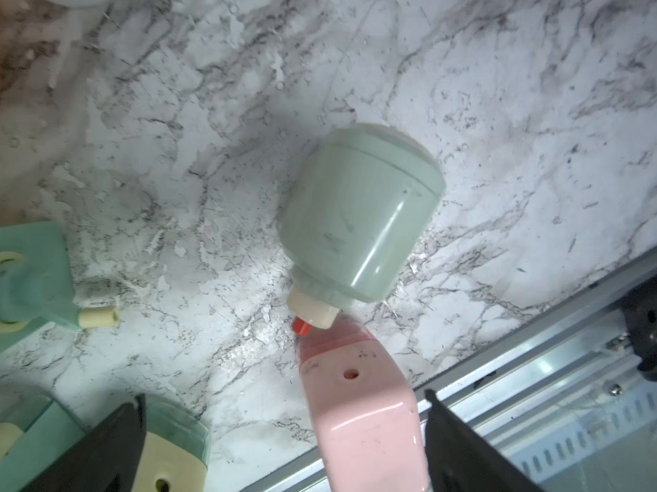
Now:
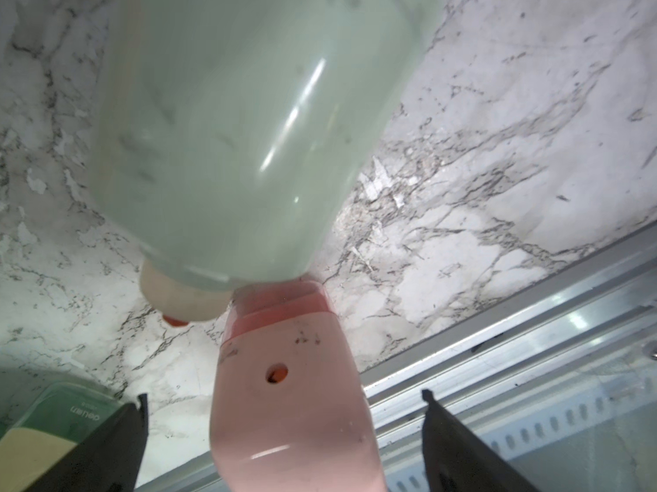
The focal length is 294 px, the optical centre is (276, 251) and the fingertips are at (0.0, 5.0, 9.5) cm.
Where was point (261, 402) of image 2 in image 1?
[344, 390]
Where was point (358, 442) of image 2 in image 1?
[410, 414]
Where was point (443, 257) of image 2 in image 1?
[446, 309]
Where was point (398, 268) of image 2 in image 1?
[415, 316]
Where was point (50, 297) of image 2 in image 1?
[166, 331]
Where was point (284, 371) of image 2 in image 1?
[356, 372]
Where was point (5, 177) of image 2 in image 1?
[161, 245]
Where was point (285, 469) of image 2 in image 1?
[364, 432]
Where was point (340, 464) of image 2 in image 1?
[399, 429]
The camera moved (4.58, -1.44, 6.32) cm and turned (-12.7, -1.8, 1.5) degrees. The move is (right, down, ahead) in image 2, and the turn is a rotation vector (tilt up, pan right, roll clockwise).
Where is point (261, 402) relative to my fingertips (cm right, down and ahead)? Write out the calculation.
Same point in image 1: (344, 390)
Lens distortion: small
With the camera's turn undone = (344, 390) rotated by (12.7, 1.8, -1.5) degrees = (351, 316)
Shift in x = 351 - 261 = 90 px
Pixels from centre = 351 - 276 = 75 px
Depth = (focal length * move right - pixels from centre * move ahead) / shift = (294 * 4.58 - 75 * 6.32) / 90 = (1346.52 - 474) / 90 = 872.52 / 90 = 9.7 cm
Right of the camera ≈ -0.5 cm
Down from the camera ≈ 4.7 cm
Offset = (right, down, depth) - fingertips = (-0.5, 4.7, 9.7) - (0.0, 5.0, 9.5) = (-0.5, -0.3, 0.2) cm
Would closing now pinch that exact spot? yes
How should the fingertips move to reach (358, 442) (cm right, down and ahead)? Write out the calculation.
Same point in image 1: (410, 414)
Lens distortion: small
With the camera's turn undone = (410, 414) rotated by (12.7, 1.8, -1.5) degrees = (412, 335)
Shift in y = 335 - 442 = -107 px
Pixels from centre = 335 - 251 = 84 px
Depth = (focal length * move down - pixels from centre * move ahead) / shift = (294 * (-1.44) - 84 * 6.32) / (-107) = (-423.36 - 530.88) / (-107) = -954.24 / (-107) = 8.9 cm
Right of the camera ≈ 2.5 cm
Down from the camera ≈ 5.4 cm
Offset = (right, down, depth) - fingertips = (2.5, 5.4, 8.9) - (0.0, 5.0, 9.5) = (2.5, 0.4, -0.6) cm
Would closing now pinch that exact spot? maybe
